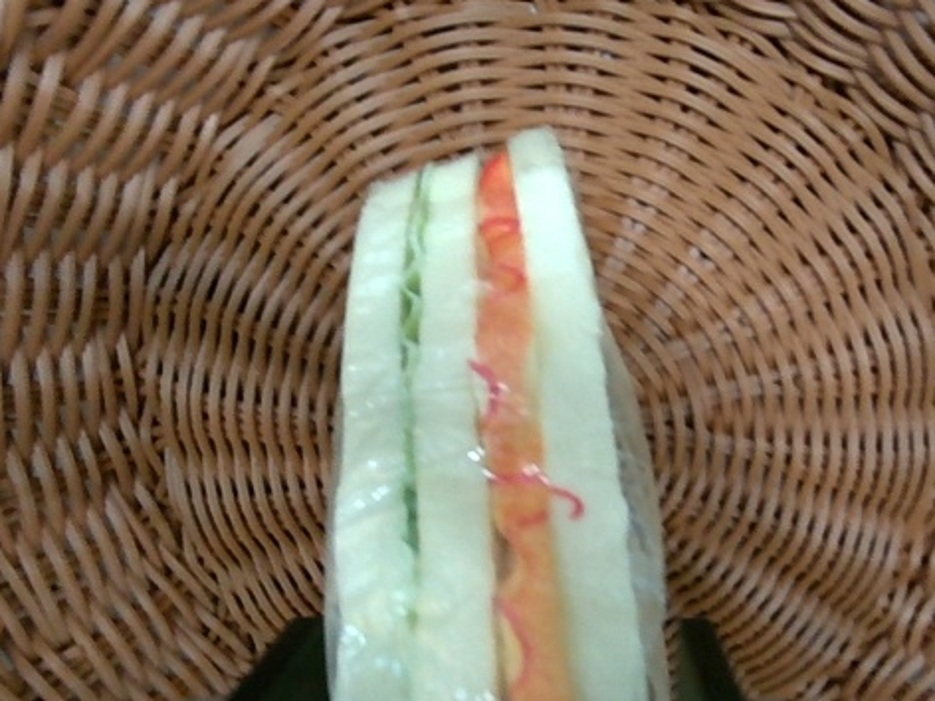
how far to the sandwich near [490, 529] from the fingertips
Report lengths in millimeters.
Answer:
51
